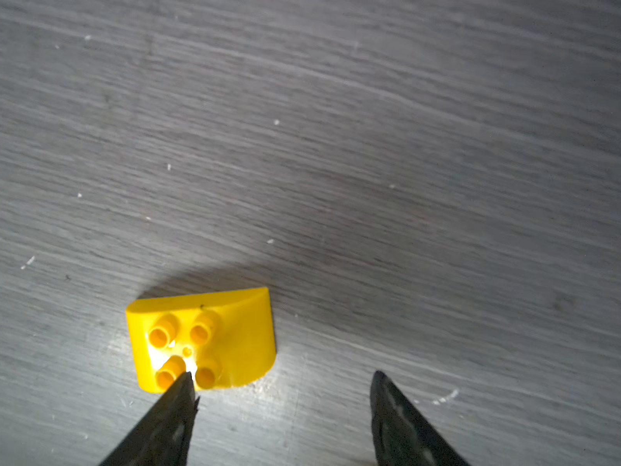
Work out how far the spot at pixel [381, 385] is from the camera's viewpoint. I need it in centimeters.
around 8.7 cm
Please tell me the depth of the yellow dome brick at [209, 338] as seen from the camera. I need it in centimeters.
around 9.5 cm
Work out how far the spot at pixel [560, 111] is from the camera's viewpoint. I need it in centimeters.
around 11.0 cm
How far does the spot at pixel [115, 149] lie from the point of view of this shot? I need it in centimeters.
around 10.8 cm
distance camera the spot at pixel [207, 330]
I need it in centimeters.
around 9.5 cm
Is the spot at pixel [268, 311] less than 20 cm from the camera? Answer yes or no.
yes
